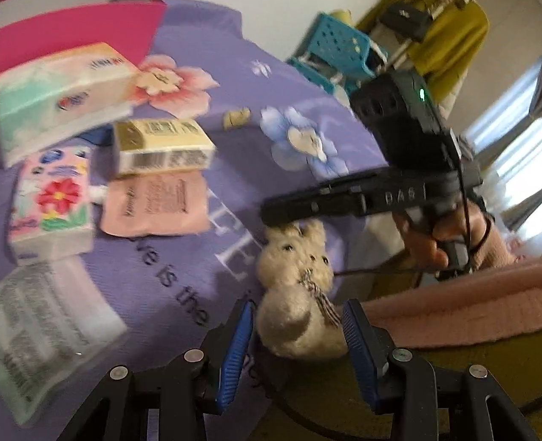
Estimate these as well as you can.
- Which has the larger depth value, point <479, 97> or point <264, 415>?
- Point <479, 97>
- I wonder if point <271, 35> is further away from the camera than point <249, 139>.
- Yes
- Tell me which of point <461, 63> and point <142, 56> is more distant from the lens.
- Point <461, 63>
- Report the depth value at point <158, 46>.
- 30.9 centimetres
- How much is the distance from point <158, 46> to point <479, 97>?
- 228.4 centimetres
